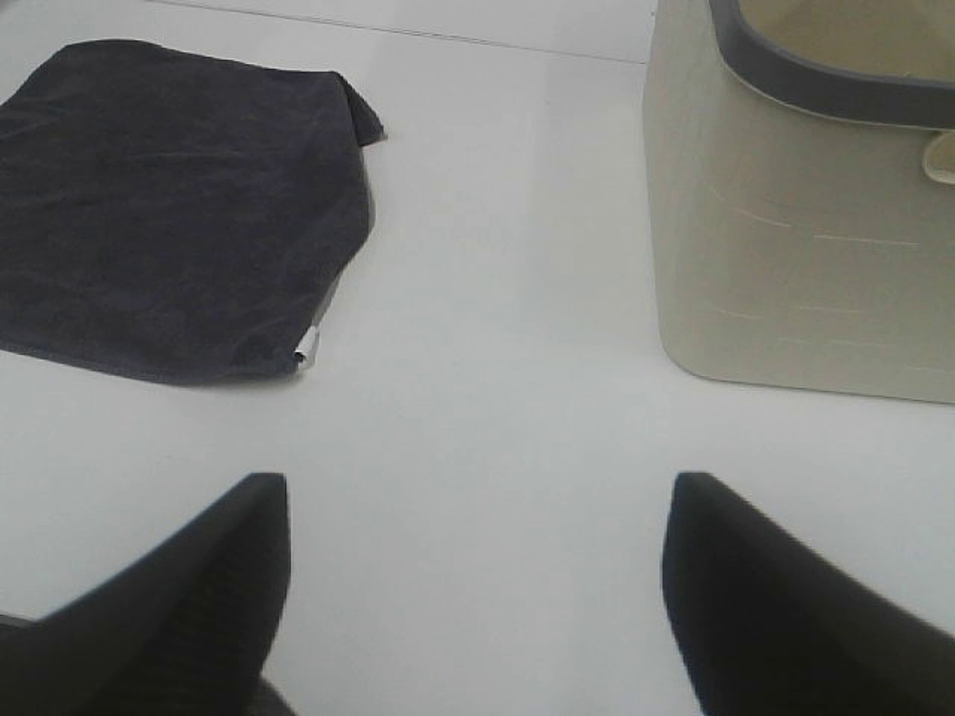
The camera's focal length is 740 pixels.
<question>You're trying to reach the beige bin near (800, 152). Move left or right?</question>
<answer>Right</answer>
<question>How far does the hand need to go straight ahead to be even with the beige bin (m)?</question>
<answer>Around 0.22 m</answer>
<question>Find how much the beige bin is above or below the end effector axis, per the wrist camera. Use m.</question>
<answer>Up 0.03 m</answer>
